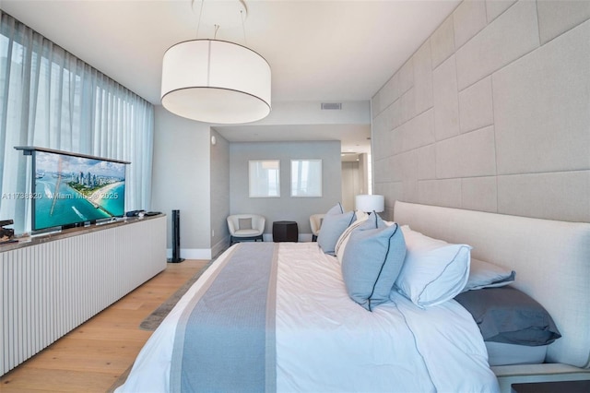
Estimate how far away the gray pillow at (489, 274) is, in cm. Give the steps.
Edge pixels: (469, 274), (515, 274)
True size ~ 24.6 cm
Size in the image = 515 - 469 = 46 px
Focal length ~ 230 px
Distance = focal length * true size / size in the image = 230 * 24.6 / 46 = 123.0 cm
